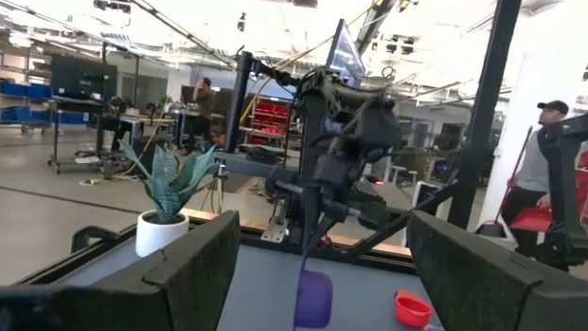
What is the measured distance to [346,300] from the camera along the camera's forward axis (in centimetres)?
56.9

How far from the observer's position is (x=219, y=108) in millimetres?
5130

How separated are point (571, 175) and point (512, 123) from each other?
3.43 m

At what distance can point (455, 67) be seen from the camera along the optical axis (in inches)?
171.68

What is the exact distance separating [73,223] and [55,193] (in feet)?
3.26

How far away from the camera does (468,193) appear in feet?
2.26

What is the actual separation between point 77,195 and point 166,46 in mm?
2837

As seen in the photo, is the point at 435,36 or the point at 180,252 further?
the point at 435,36

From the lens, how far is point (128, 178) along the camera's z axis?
435.6 cm

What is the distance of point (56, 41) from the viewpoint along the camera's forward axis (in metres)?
4.94

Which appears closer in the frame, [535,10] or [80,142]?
[535,10]

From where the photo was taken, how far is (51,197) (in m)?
3.25

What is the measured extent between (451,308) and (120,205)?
378.8cm

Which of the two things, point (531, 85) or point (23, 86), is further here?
point (23, 86)

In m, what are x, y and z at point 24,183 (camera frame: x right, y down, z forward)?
(-3.135, 0.209, 3.554)

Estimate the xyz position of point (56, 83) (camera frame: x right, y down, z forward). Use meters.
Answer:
(-3.159, -1.082, 4.083)

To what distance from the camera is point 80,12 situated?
4.92m

